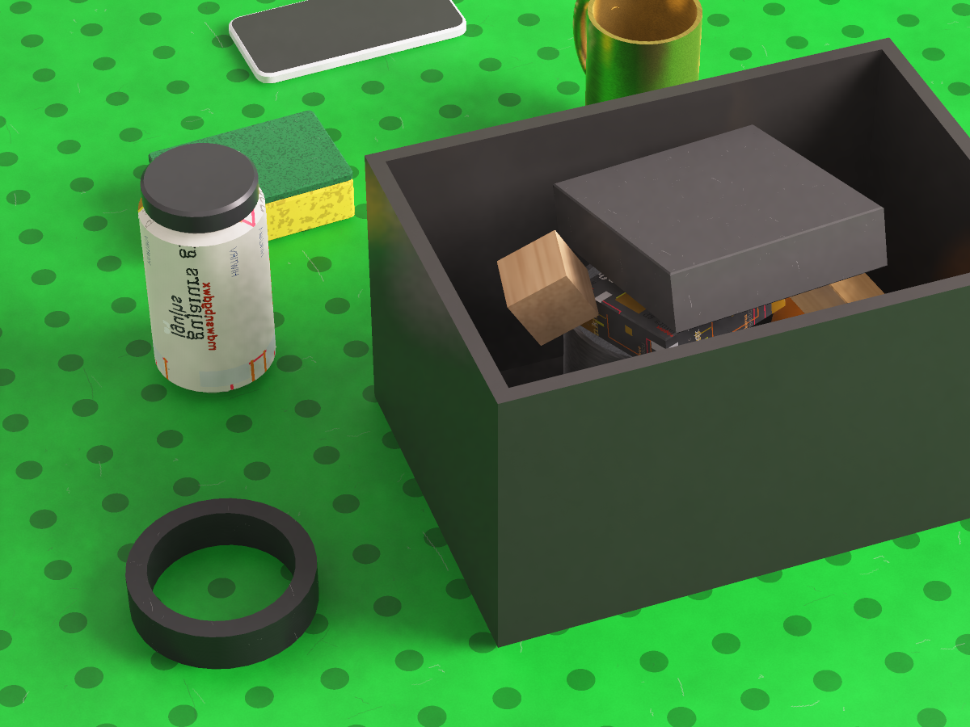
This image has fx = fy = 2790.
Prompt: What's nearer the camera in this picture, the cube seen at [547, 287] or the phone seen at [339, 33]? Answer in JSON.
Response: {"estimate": "cube"}

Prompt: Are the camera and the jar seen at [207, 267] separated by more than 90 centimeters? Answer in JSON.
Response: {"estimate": true}

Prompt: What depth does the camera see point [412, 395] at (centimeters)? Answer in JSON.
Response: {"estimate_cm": 146}

